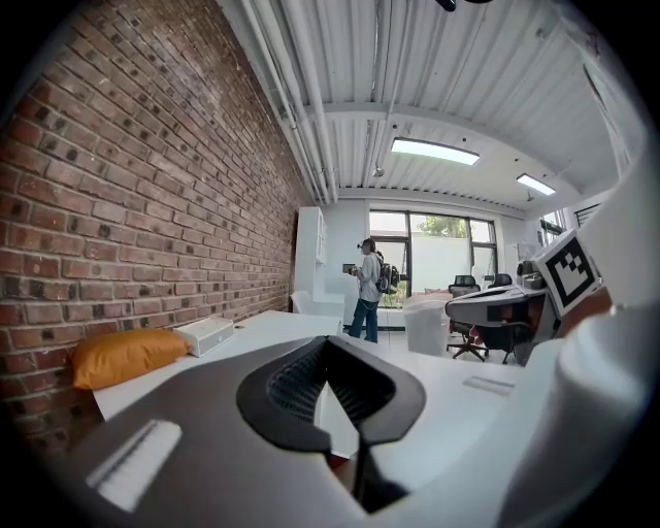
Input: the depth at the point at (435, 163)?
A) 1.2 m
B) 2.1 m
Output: B) 2.1 m
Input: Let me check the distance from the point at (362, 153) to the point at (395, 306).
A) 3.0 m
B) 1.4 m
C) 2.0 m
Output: A) 3.0 m
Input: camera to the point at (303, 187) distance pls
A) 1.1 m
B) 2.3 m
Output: B) 2.3 m
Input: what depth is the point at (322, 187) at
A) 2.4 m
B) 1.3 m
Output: A) 2.4 m
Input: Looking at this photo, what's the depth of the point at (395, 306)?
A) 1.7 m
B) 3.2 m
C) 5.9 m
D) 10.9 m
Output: B) 3.2 m
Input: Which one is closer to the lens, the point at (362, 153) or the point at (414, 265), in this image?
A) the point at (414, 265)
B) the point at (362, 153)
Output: B) the point at (362, 153)
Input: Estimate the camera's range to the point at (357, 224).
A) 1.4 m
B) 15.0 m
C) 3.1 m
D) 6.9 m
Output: C) 3.1 m
